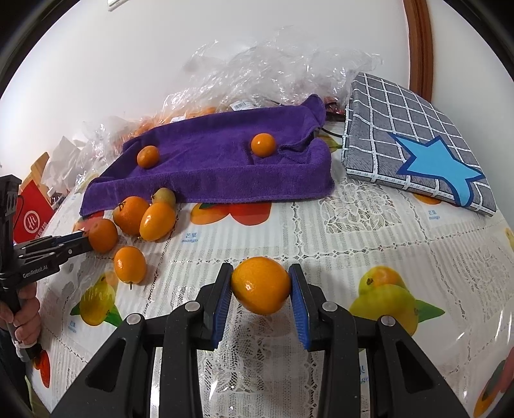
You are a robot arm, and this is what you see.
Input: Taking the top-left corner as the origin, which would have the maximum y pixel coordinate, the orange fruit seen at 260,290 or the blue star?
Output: the orange fruit
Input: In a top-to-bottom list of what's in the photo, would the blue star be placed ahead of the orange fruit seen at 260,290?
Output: yes
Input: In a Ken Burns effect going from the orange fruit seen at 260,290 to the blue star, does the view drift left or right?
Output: right
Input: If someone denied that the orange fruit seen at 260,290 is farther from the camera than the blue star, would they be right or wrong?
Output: right
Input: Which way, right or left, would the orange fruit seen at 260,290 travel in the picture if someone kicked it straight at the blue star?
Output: right
